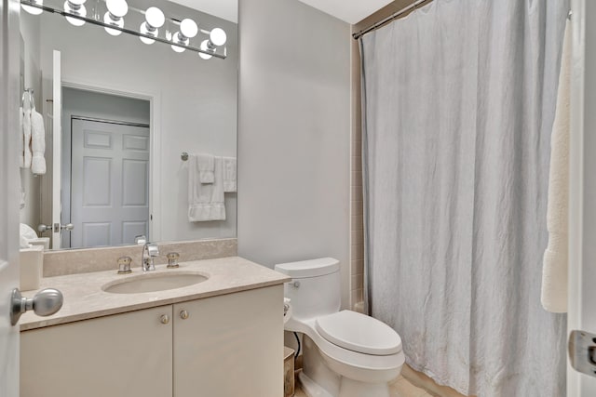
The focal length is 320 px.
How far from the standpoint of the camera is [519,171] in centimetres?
138

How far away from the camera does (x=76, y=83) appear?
137 cm

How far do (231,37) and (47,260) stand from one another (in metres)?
1.40

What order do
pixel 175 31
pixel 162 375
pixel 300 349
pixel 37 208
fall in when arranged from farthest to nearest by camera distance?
pixel 300 349, pixel 175 31, pixel 37 208, pixel 162 375

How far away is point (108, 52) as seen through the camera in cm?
143

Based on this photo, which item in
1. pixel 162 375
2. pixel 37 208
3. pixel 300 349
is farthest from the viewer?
pixel 300 349

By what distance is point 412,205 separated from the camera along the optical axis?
6.06 ft

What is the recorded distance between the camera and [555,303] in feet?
3.10

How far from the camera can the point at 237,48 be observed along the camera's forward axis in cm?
176

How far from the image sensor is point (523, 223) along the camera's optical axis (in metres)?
1.37

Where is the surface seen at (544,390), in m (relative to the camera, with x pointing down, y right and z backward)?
(0.77, 0.99, -1.27)

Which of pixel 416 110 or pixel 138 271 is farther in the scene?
pixel 416 110

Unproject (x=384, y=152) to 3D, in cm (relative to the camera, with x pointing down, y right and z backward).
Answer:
(-30, 55, -201)

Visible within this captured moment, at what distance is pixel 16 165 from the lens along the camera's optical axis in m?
0.66

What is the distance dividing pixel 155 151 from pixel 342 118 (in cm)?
124

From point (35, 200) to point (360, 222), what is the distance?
1831mm

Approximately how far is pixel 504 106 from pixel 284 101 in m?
1.15

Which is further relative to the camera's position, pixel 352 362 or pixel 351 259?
pixel 351 259

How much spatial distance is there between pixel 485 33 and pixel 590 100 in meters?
1.33

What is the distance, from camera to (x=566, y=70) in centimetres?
102

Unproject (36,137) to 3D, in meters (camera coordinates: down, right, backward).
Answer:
(-0.25, -1.05, -1.28)

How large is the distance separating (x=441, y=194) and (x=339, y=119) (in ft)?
2.88

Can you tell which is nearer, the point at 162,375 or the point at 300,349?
the point at 162,375
